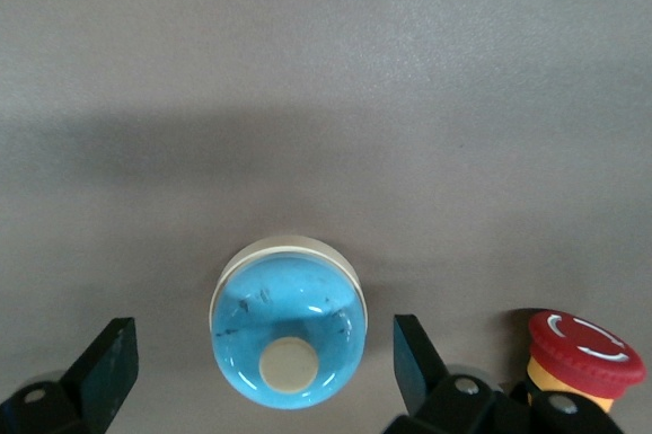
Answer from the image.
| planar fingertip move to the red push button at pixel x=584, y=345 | Right by 11.9 centimeters, down by 0.7 centimeters |
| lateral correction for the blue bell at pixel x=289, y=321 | Right by 0.9 centimeters |
